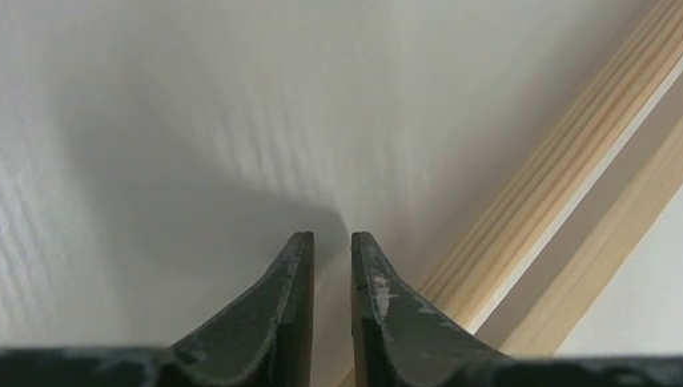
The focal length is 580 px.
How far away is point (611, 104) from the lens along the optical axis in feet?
0.559

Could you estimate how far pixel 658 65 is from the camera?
16.9 cm

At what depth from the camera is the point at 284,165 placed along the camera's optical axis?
0.143m

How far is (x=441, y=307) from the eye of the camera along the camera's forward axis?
6.15 inches

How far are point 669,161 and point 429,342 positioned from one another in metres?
0.122

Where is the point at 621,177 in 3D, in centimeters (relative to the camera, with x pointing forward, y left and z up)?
(16.2, -7.9, 0.5)

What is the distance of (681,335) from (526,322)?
0.322 ft

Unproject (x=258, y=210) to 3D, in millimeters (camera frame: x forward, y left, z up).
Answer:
(142, 20, -4)

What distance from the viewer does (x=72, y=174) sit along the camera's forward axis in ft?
0.408

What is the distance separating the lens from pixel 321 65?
0.142 m

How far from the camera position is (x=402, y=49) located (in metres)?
0.149

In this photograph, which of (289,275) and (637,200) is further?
(637,200)

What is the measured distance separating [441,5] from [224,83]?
0.203ft

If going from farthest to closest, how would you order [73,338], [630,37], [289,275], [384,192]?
1. [630,37]
2. [384,192]
3. [73,338]
4. [289,275]

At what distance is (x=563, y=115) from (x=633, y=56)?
28mm

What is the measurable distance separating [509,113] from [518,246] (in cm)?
3.8

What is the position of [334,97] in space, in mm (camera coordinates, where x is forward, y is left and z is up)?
(144, 2, 24)

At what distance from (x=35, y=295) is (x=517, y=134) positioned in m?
0.132

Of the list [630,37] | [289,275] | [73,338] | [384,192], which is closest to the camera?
[289,275]

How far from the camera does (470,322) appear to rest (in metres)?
0.157

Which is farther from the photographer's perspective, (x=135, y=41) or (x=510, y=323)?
(x=510, y=323)

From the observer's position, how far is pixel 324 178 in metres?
0.147

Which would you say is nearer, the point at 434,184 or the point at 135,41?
the point at 135,41
